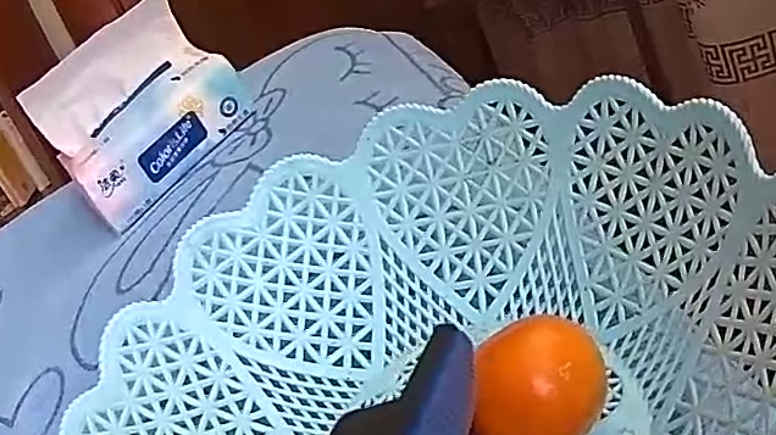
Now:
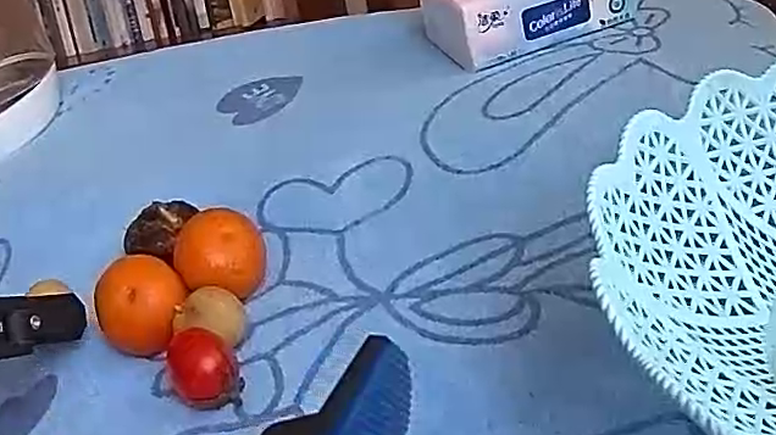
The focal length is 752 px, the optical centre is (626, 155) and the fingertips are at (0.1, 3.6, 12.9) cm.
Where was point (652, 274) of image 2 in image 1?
out of view
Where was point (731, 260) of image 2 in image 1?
[266, 421]
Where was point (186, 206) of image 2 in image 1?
out of view
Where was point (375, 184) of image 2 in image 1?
[40, 404]
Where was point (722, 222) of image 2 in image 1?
[248, 382]
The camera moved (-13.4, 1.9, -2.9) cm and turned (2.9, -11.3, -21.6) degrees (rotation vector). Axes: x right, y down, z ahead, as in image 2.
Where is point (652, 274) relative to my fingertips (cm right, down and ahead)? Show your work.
In image 1: out of view, so can't triangulate
Estimated depth ≈ 22.3 cm
Right of the camera = (x - centre x) * depth / focal length = (652 - 626) * 22.3 / 752 = 0.8 cm
Down from the camera = (y - centre y) * depth / focal length = (274 - 155) * 22.3 / 752 = 3.5 cm
Offset = (right, down, depth) - fingertips = (0.8, 3.5, 22.3) - (0.1, 3.6, 12.9) = (0.7, -0.1, 9.4) cm
Between the fingers? no
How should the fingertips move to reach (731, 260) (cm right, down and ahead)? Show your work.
In image 1: (266, 421)
Lens distortion: too large to triangulate
Estimated depth ≈ 25.5 cm
Right of the camera = (x - centre x) * depth / focal length = (731 - 626) * 25.5 / 752 = 3.6 cm
Down from the camera = (y - centre y) * depth / focal length = (260 - 155) * 25.5 / 752 = 3.6 cm
Offset = (right, down, depth) - fingertips = (3.6, 3.6, 25.5) - (0.1, 3.6, 12.9) = (3.5, 0.0, 12.6) cm
Between the fingers? no
